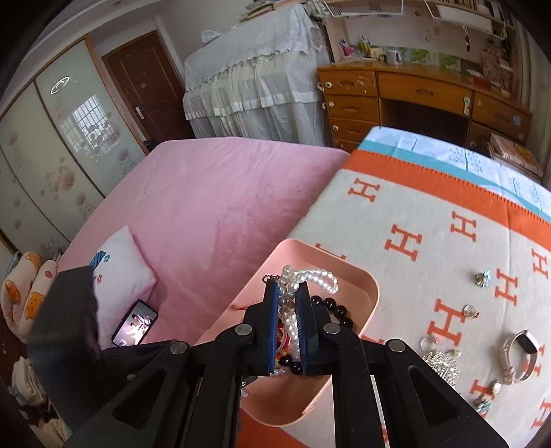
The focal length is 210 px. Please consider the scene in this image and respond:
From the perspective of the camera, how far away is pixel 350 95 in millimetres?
942

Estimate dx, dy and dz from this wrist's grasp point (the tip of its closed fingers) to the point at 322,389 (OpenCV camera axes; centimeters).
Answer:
(3.0, 8.9, 0.8)

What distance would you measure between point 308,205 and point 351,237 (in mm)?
261

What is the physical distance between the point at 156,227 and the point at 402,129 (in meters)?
1.33

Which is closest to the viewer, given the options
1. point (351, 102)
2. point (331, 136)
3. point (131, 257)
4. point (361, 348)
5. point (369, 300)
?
point (361, 348)

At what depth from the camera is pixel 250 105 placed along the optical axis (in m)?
1.27

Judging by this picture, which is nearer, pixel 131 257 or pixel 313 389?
pixel 313 389

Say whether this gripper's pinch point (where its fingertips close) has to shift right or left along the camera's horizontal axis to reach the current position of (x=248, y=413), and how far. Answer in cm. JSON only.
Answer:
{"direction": "left", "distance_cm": 3.4}

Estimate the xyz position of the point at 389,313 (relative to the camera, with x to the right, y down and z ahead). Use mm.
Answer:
(115, 84, 202)

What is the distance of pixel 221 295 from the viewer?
434mm

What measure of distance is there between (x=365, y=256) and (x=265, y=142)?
0.71m

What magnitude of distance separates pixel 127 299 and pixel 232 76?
1578 millimetres

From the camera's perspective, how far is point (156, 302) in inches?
18.46

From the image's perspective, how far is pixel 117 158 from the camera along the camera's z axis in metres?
1.72

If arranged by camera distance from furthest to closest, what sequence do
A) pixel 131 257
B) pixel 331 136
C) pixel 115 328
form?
pixel 331 136, pixel 131 257, pixel 115 328

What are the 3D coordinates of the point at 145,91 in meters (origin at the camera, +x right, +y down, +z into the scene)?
(-1.943, -2.018, 1.906)

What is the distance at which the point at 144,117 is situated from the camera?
209.9 cm

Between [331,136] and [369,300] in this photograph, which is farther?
[331,136]

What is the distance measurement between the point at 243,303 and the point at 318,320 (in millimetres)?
157

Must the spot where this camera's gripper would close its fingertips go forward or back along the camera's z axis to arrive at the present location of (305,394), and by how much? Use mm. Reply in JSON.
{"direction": "forward", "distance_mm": 42}

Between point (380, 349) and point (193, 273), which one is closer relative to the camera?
point (380, 349)

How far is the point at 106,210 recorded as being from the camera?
1064 mm

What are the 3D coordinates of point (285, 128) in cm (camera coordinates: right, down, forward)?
(-0.1, -74.0, 129.9)

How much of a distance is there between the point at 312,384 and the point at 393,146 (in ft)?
1.47

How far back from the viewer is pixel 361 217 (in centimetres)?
29.2

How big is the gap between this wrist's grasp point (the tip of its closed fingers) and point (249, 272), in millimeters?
337

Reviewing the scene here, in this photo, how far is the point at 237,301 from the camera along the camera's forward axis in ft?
0.72
